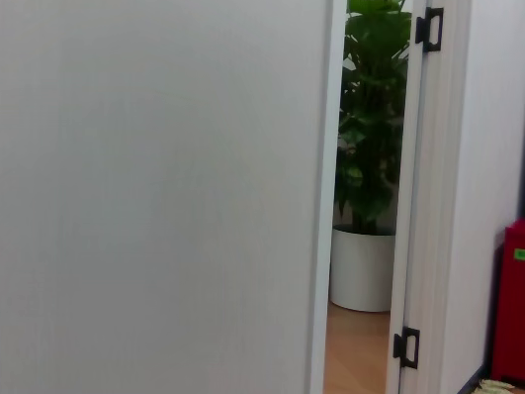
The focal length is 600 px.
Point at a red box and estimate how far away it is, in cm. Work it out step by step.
Location: (508, 356)
Opposite edges: (508, 228), (508, 380)
Size in the image = 380 - 228 = 152 px
Actual size ≈ 54.7 cm
Distance = focal length × actual size / size in the image = 600 × 54.7 / 152 = 215.9 cm
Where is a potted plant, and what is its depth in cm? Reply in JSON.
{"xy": [377, 27], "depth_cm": 240.1}
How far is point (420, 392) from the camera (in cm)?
173.9
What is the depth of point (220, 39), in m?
0.755
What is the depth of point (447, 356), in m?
1.727
